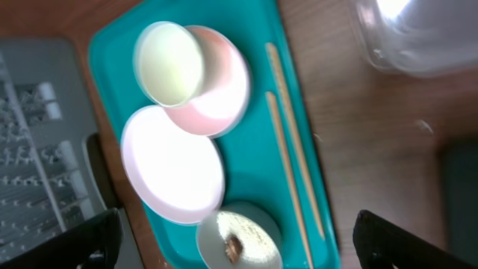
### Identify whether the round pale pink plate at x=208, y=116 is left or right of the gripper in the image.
Left.

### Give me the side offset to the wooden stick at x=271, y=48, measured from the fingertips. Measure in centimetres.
Right 4 cm.

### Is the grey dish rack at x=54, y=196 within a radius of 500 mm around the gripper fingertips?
Yes.

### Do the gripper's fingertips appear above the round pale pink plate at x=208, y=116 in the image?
No.

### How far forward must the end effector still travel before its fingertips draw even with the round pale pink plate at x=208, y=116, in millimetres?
213 mm.

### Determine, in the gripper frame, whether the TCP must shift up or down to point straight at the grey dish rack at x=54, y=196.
Down.

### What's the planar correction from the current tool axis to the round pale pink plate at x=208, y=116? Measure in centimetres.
Left 4 cm, then down 4 cm.

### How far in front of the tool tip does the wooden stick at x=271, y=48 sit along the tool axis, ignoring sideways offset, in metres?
0.21 m.

